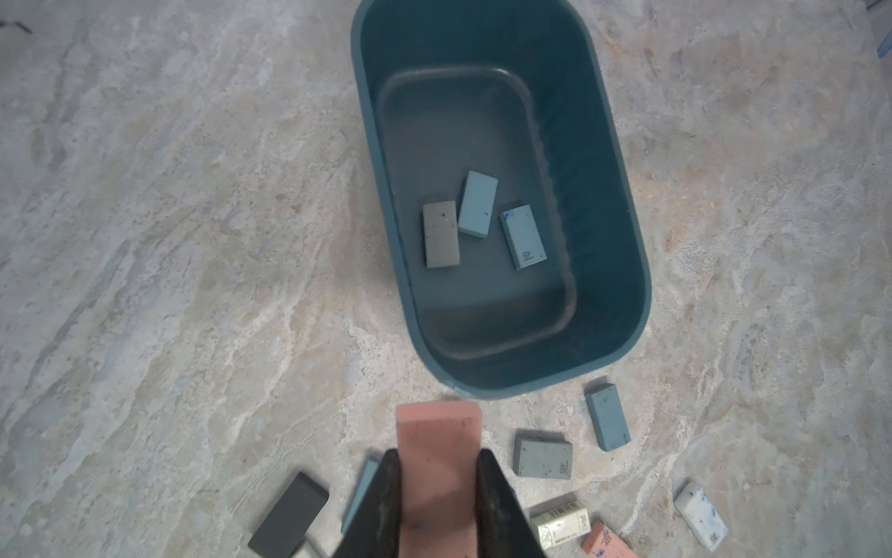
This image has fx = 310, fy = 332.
Is the pink rectangular rubber eraser @ (436,435) or is the white wrapped eraser @ (560,524) the farther one from the camera?
Answer:
The white wrapped eraser
Estimate the real-world distance between the dark teal-blue plastic storage box @ (603,192) and the marble-patterned table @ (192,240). Roughly is fine.
Answer:
~281 millimeters
the depth at the dark teal-blue plastic storage box? Roughly is fine.
Answer:
~221 millimeters
I want to know how far the grey eraser @ (542,454) is from the camera. Roughly is fine.
Answer:
~234 millimeters
What size is the grey eraser @ (542,454) along its longest edge? Roughly is fine.
Answer:
~46 millimeters
